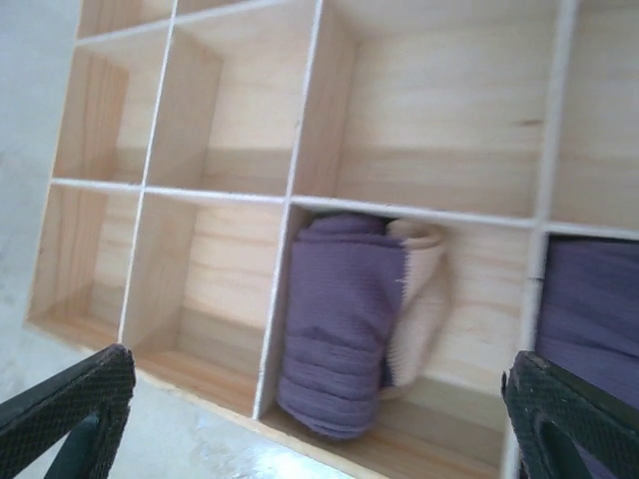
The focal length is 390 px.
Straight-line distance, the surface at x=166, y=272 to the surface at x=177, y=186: 0.059 m.
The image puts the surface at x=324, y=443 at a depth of 0.176 m.
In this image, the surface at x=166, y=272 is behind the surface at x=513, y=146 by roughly 0.077 m.
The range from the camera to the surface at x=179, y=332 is 0.279 m.
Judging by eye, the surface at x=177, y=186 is 0.264 m from the camera.
